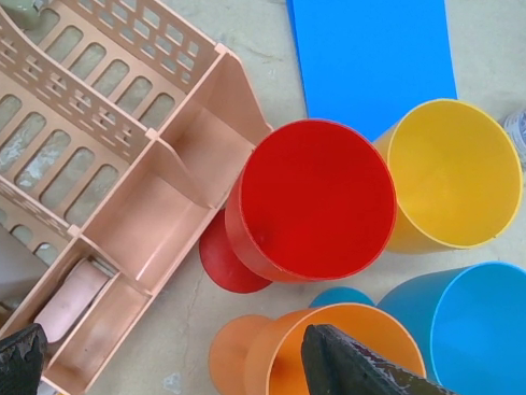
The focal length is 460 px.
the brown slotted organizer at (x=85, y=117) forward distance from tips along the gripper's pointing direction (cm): 22.6
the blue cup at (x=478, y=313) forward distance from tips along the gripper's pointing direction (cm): 8.4
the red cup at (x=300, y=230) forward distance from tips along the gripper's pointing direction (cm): 13.2
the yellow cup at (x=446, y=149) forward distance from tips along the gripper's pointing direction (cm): 16.0
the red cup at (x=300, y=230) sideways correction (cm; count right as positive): +6.8
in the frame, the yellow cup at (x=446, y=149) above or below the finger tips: above
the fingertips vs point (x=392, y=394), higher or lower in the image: higher
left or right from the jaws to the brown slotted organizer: left
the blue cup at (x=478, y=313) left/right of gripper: right
